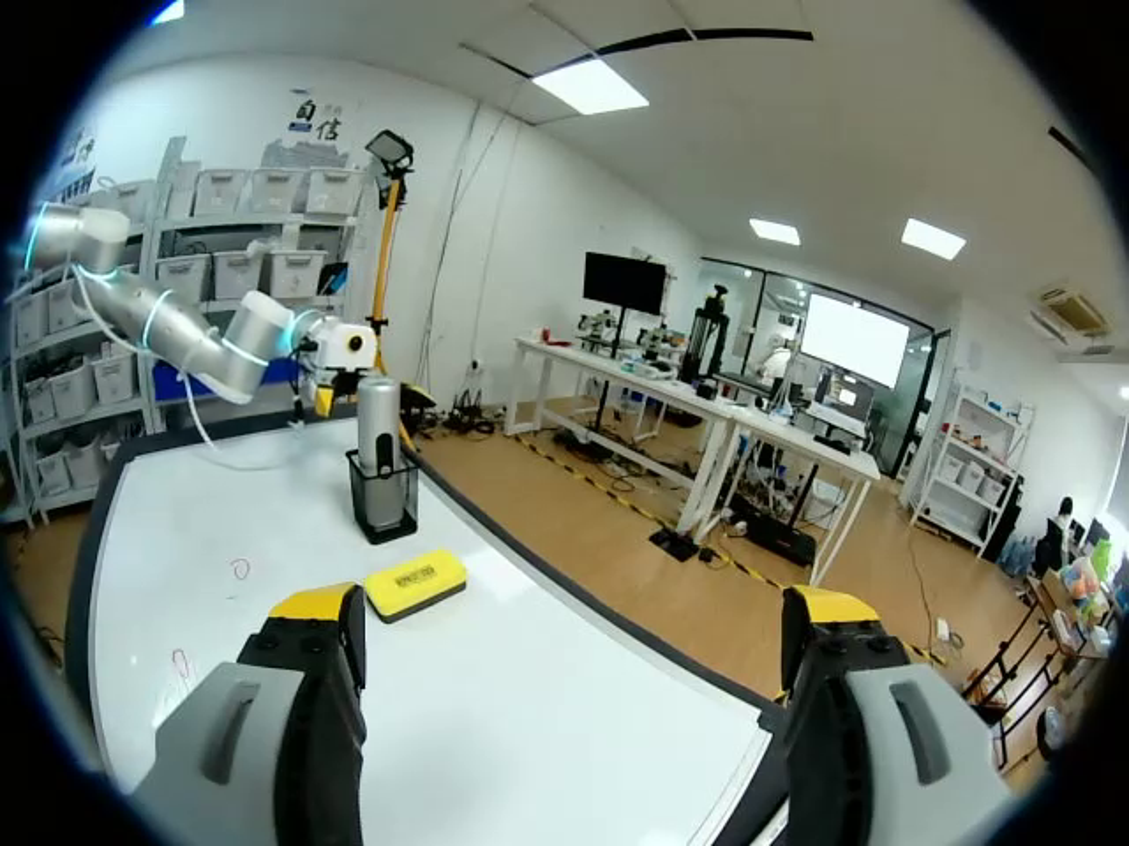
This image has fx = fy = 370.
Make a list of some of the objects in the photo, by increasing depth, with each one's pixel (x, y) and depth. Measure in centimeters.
1. yellow whiteboard eraser: [397, 593]; 31.1 cm
2. black mesh pen holder: [385, 508]; 40.1 cm
3. white storage bin: [334, 191]; 121.0 cm
4. white storage bin: [295, 274]; 123.1 cm
5. white projection screen: [867, 344]; 147.6 cm
6. black monitor: [635, 284]; 234.3 cm

